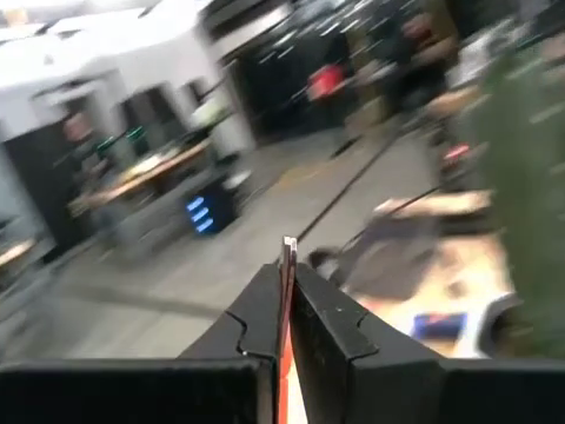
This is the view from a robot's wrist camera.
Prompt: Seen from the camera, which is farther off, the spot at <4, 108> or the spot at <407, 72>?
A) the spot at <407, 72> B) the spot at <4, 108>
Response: A) the spot at <407, 72>

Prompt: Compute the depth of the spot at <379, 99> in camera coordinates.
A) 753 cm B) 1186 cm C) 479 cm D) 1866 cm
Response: C) 479 cm

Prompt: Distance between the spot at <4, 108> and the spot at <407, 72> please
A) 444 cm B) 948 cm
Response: A) 444 cm

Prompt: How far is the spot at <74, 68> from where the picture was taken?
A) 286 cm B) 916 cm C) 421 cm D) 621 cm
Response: C) 421 cm

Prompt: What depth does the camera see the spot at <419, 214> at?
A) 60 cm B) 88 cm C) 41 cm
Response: B) 88 cm

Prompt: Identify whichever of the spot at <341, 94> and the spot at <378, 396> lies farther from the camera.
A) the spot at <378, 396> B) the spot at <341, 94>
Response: B) the spot at <341, 94>

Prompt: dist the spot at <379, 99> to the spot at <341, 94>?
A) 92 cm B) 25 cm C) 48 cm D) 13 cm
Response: C) 48 cm

